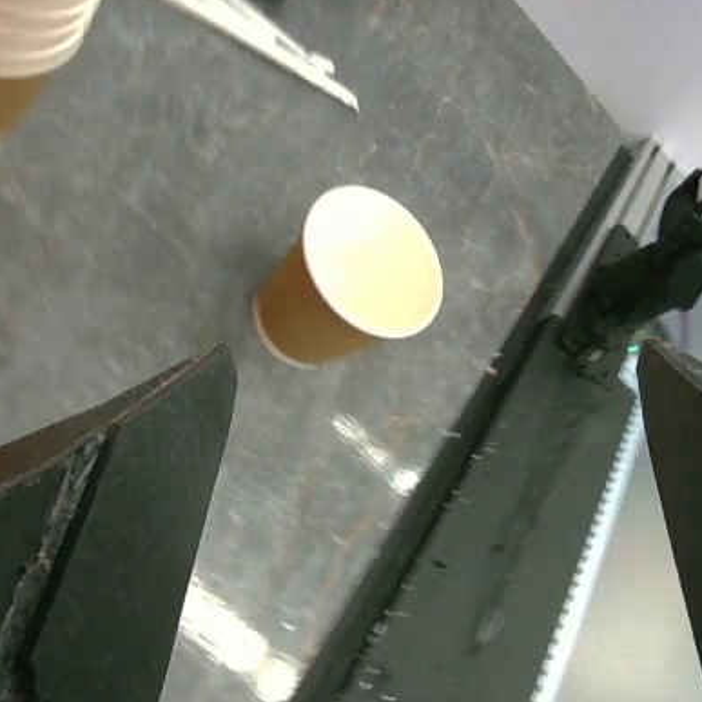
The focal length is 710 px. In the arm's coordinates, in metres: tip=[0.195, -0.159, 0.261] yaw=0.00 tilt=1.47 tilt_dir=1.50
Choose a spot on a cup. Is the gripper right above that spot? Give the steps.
Cup: at (356, 285)
Spot straight below the gripper: (103, 553)
Error right in the image ≈ 0.074 m
Error up in the image ≈ 0.128 m
Image right, in the arm's axes = (cos(yaw), sin(yaw)) = (cos(0.00), sin(0.00)) = (1.000, 0.000)
Image up, in the arm's axes = (-sin(yaw), cos(yaw)) = (0.000, 1.000)
Move = error right × image right + error up × image up = 0.074 × (1.000, 0.000) + 0.128 × (0.000, 1.000) = (0.074, 0.128) m
Goal = tip + move = (0.195, -0.159) + (0.074, 0.128) = (0.269, -0.031) m
Distance to move = √(0.074² + 0.128²) = 0.148 m
Lined up (within 0.02 m)? 0.148 ≥ 0.02, so no
